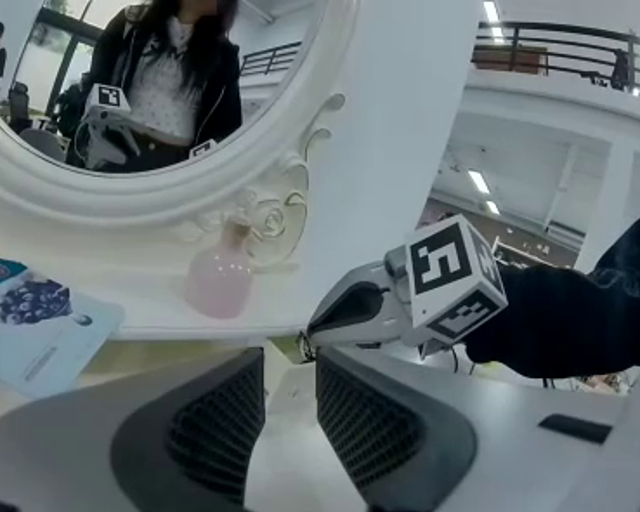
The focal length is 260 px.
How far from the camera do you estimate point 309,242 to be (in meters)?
0.49

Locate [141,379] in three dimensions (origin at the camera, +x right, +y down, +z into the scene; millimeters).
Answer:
(-57, 43, 73)

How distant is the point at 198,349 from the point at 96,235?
0.19m

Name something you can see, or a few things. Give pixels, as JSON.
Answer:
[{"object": "sachet", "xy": [16, 315]}]

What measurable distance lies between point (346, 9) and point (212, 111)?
0.26 meters

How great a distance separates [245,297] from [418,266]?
194 mm

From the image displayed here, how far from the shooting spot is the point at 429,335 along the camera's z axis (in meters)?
0.22

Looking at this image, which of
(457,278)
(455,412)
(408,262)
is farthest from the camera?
(408,262)

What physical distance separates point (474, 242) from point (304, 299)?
0.901ft

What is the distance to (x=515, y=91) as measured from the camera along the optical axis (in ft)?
5.79

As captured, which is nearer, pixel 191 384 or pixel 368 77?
pixel 191 384

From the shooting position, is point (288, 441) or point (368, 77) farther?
point (368, 77)

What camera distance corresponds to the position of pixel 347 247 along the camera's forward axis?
0.60m

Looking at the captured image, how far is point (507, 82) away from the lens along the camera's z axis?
1784mm

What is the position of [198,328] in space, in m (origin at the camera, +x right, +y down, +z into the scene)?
(-0.119, 0.075, 0.243)

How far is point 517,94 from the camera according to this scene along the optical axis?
5.912 ft

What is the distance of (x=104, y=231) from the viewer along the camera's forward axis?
231mm

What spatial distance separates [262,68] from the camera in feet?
0.98
